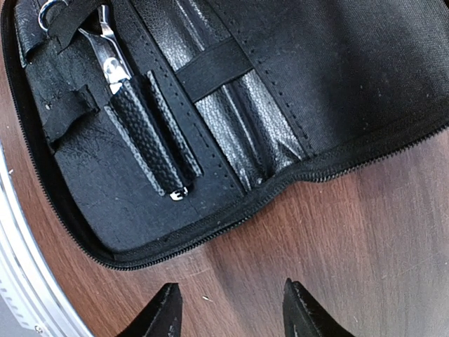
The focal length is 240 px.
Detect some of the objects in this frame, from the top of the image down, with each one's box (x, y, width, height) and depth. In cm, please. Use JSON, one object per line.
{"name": "black zippered case", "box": [1, 0, 448, 270], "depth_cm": 9.9}
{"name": "silver scissors", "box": [39, 0, 94, 94], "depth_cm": 9.9}

